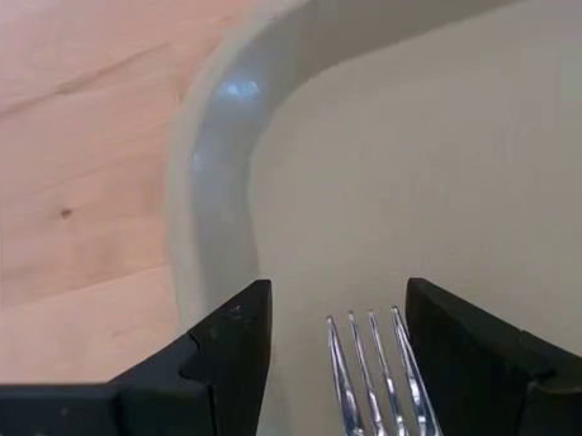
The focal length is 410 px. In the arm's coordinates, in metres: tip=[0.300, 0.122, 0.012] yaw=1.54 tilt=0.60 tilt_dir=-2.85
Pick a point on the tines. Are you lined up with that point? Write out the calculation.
Tines: at (391, 396)
Going straight down, the gripper lands at: (345, 305)
Error right in the picture: about 0.013 m
Error up in the picture: about -0.025 m
Picture right, in the arm's axes = (cos(yaw), sin(yaw)) = (cos(1.54), sin(1.54)) = (0.031, 1.000)
Picture up, in the arm's axes = (-sin(yaw), cos(yaw)) = (-1.000, 0.031)
Move = error right * picture right + error up * picture up = 0.013 * (0.031, 1.000) + (-0.025) * (-1.000, 0.031) = (0.025, 0.012) m
Goal = tip + move = (0.300, 0.122) + (0.025, 0.012) = (0.325, 0.134) m
Distance to move = sqrt(0.025^2 + 0.012^2) = 0.028 m
Lined up (within 0.02 m)? 0.028 >= 0.02, so no
